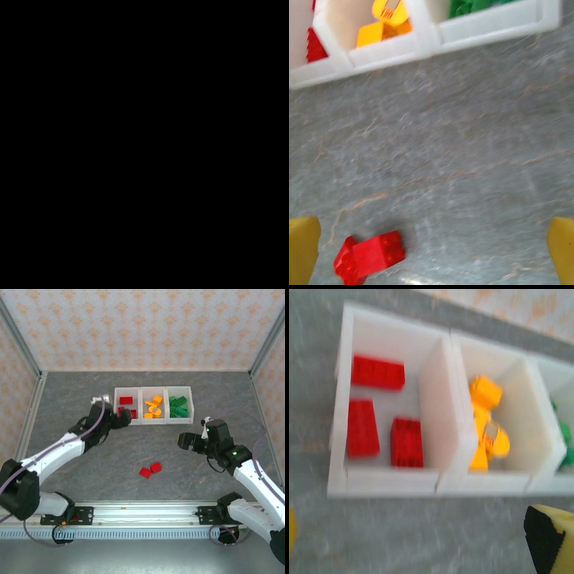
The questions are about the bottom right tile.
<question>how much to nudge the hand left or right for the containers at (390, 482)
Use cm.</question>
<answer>left 1.7</answer>
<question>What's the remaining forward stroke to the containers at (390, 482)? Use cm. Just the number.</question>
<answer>10.5</answer>
